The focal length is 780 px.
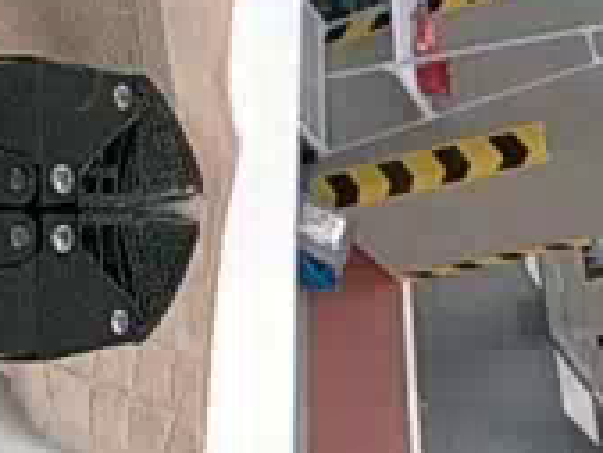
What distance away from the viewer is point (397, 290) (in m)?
3.323

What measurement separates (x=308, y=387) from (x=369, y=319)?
629 mm

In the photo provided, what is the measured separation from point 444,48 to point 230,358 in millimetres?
2251

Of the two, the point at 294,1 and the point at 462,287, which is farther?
the point at 462,287

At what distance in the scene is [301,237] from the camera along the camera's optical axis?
2334 mm

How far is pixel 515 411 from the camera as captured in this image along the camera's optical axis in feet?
15.860

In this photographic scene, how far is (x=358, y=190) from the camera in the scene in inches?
100.17

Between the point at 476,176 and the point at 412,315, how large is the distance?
1200 mm

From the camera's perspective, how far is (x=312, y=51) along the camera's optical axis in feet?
8.781

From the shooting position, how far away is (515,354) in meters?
5.133

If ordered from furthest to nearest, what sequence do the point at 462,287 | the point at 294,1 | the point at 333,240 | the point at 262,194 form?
the point at 462,287 → the point at 333,240 → the point at 294,1 → the point at 262,194

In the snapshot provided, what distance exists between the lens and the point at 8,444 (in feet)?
1.138

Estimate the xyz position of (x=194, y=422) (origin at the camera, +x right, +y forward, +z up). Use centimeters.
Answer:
(-5.5, 44.2, -10.6)

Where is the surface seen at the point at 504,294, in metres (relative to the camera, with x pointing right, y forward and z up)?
(1.438, 5.342, -0.482)

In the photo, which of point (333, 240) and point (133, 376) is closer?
point (133, 376)

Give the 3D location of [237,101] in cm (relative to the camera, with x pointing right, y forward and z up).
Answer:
(-4.4, 58.1, 9.1)

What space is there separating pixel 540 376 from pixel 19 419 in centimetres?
591.2

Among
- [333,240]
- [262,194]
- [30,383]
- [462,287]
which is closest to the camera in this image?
[30,383]

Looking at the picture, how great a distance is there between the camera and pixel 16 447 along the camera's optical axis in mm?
350

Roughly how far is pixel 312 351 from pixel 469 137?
835 millimetres

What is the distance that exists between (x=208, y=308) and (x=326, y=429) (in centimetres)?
207.8

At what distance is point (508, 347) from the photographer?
5.025m

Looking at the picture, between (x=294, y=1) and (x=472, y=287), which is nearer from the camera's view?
(x=294, y=1)
